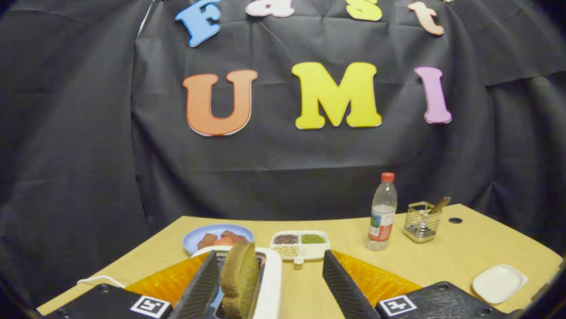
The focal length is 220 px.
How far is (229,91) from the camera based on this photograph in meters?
0.841

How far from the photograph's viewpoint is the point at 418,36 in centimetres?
76.7

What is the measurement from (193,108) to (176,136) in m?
0.150

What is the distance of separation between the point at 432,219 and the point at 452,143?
59.7 centimetres

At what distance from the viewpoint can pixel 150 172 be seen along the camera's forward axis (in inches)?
31.51

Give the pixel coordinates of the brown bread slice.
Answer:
(239, 279)

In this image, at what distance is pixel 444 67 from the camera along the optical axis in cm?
76.7

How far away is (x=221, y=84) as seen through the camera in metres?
0.838

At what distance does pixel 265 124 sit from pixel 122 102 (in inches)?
24.30

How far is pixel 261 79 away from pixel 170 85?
392 mm

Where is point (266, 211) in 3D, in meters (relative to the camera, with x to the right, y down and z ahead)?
(-0.068, 0.245, 0.871)

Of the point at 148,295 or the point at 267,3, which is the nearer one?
the point at 148,295

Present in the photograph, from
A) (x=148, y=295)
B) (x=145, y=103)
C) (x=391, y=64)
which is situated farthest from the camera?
(x=391, y=64)

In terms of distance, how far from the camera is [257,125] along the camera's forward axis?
0.852 meters

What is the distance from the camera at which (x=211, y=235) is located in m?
0.591

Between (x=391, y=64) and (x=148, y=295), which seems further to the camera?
(x=391, y=64)

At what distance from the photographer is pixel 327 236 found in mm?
592

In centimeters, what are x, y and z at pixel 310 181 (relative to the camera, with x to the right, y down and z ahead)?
(11.1, 10.2, 86.3)
